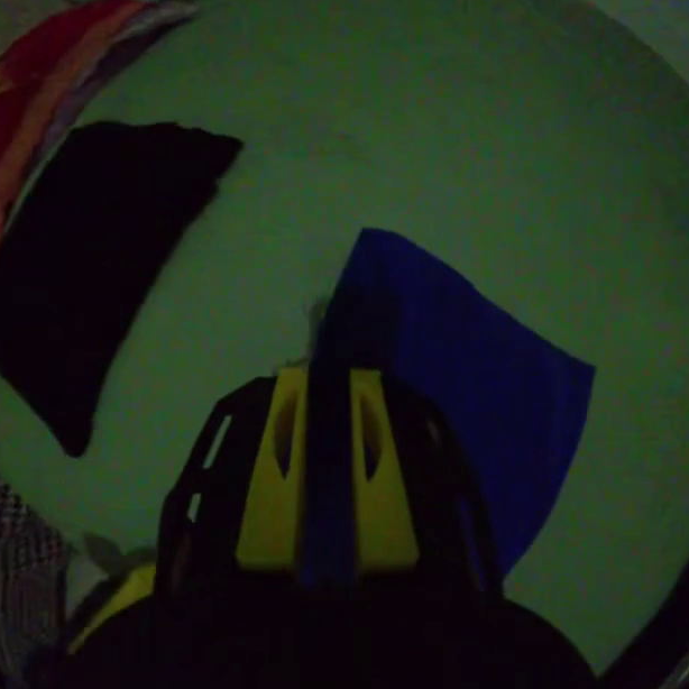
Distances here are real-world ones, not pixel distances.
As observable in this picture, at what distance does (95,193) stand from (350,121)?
26.4cm

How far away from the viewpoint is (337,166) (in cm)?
26.4

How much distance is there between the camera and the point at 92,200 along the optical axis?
239 mm

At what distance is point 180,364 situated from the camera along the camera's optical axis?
0.241 meters

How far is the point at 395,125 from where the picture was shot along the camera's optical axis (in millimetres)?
272

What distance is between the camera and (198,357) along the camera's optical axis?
9.51 inches

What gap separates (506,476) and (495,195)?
9.81 inches

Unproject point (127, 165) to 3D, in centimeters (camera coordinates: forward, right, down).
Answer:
(24.5, -21.3, -18.8)

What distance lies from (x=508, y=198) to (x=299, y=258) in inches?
7.99

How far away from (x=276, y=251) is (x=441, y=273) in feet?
0.439

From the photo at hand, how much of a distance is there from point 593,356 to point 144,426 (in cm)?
41.2

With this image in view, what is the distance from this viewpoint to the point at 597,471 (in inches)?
8.86

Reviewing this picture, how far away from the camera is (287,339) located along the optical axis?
9.46 inches

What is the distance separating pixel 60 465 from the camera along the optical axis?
0.770 feet

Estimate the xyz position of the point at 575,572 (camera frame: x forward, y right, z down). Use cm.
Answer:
(21.0, 23.8, 21.8)

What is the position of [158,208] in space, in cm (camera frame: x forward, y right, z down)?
(24.5, -16.6, -12.9)

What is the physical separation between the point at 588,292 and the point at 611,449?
151 millimetres

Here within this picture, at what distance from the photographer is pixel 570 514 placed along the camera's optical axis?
0.725 ft
